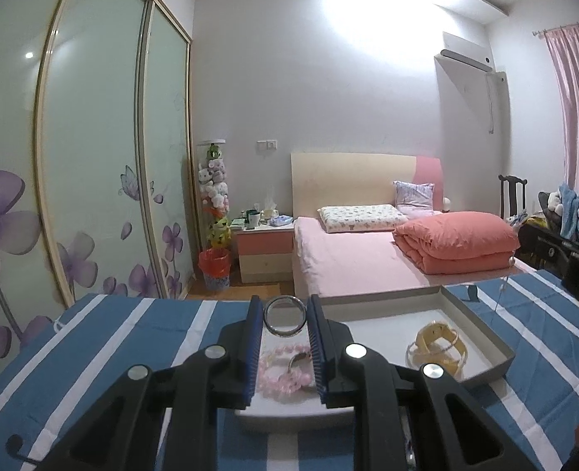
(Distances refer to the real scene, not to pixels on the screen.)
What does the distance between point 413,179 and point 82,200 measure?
245.4cm

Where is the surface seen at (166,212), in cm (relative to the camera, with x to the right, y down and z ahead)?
(-85.6, -16.4, 163.8)

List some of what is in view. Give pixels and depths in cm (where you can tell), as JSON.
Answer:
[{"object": "pink bead bracelet", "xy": [286, 380]}, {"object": "shallow grey cardboard tray", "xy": [495, 346]}, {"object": "blue-and-white striped cloth", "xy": [119, 343], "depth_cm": 30.4}]

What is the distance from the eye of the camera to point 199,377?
0.206 feet

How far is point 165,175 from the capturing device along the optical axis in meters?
1.63

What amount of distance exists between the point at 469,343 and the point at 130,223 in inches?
58.30

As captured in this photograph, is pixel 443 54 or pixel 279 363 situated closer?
pixel 279 363

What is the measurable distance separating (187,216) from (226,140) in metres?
0.74

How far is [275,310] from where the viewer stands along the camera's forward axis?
5.04 inches

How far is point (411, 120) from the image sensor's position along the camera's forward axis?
6.863 ft

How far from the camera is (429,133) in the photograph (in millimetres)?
2126

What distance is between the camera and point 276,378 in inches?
10.01

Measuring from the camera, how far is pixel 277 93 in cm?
201.2

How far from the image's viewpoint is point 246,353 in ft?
0.26

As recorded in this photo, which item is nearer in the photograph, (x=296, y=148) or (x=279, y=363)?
(x=279, y=363)

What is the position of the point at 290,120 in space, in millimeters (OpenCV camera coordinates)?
(12, -1005, 2081)

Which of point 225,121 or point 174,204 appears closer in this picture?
point 174,204

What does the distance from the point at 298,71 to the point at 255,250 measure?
1.63 m
